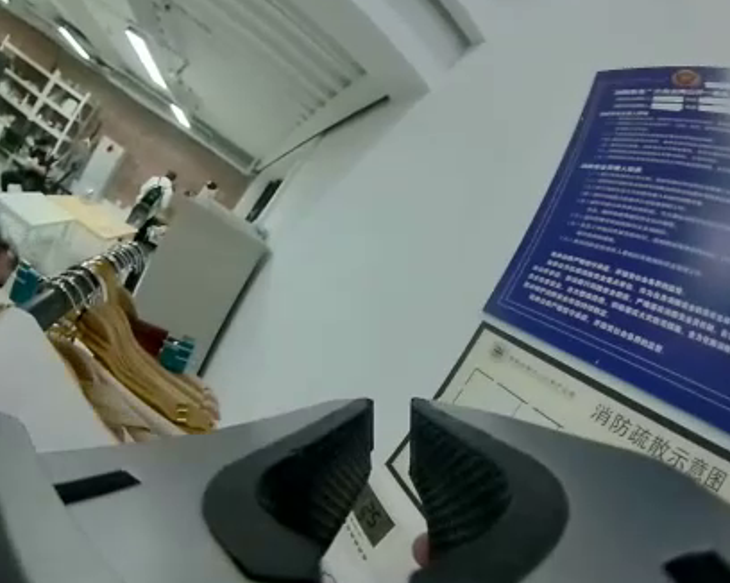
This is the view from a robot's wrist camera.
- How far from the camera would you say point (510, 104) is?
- 0.425 metres.
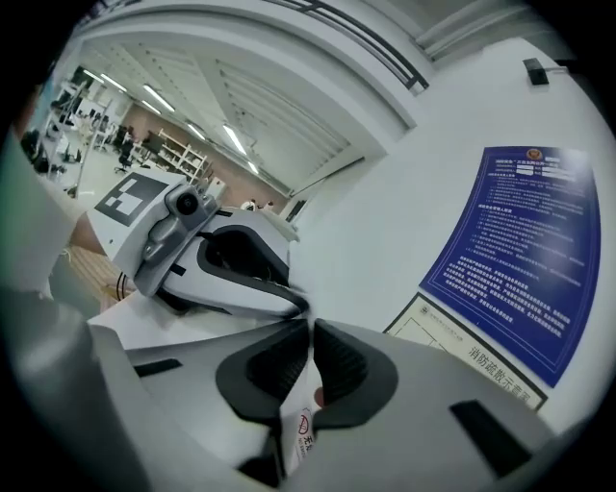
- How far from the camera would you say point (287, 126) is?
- 1.627 metres.
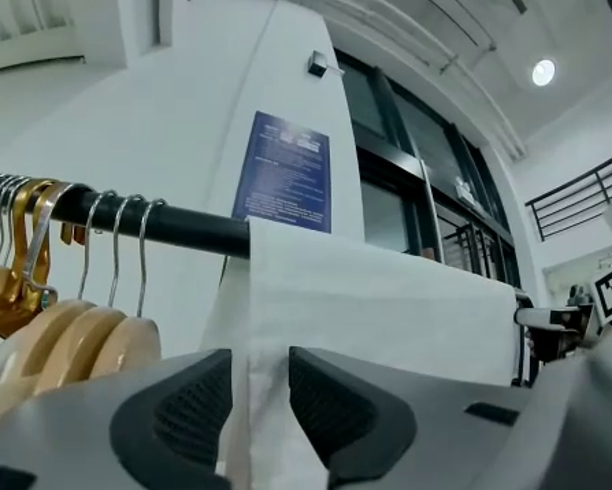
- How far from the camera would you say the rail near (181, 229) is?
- 0.109 metres.
